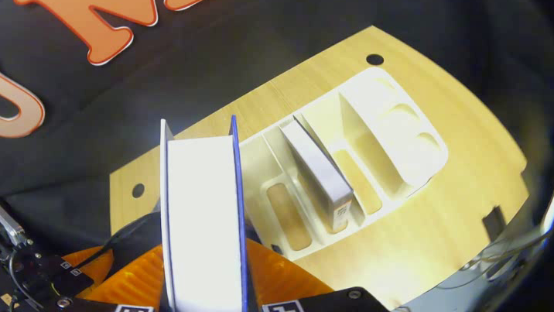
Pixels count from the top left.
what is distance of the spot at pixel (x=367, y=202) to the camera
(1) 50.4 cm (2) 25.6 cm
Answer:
(1) 50.4 cm
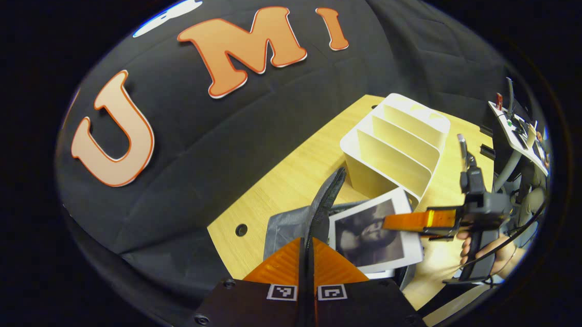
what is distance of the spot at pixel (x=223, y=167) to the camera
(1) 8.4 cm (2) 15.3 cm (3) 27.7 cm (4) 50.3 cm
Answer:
(4) 50.3 cm
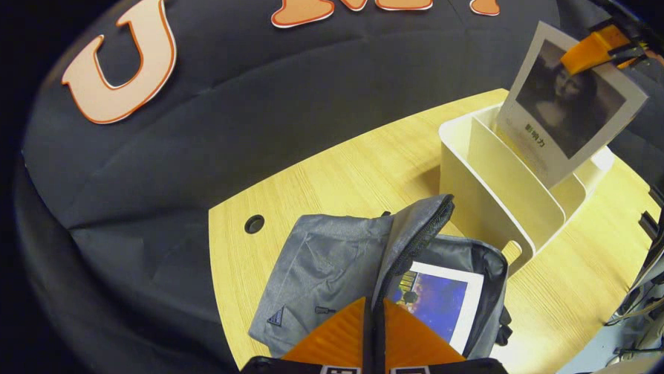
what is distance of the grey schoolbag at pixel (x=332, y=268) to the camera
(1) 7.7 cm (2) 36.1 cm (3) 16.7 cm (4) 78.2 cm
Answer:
(2) 36.1 cm
